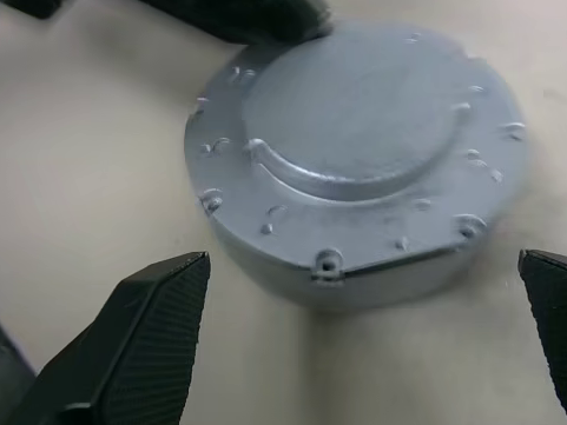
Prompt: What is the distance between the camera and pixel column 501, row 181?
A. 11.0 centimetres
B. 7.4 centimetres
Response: A. 11.0 centimetres

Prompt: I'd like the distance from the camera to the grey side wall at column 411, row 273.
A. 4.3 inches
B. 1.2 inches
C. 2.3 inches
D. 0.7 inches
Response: A. 4.3 inches

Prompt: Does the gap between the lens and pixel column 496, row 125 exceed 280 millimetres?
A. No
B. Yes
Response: A. No

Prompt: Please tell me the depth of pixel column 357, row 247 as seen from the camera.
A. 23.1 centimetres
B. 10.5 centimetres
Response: B. 10.5 centimetres

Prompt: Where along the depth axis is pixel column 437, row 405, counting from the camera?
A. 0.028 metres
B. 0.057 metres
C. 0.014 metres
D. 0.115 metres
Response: D. 0.115 metres

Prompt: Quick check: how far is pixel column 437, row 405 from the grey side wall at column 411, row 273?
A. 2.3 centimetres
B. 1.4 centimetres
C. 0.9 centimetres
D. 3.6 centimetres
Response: D. 3.6 centimetres

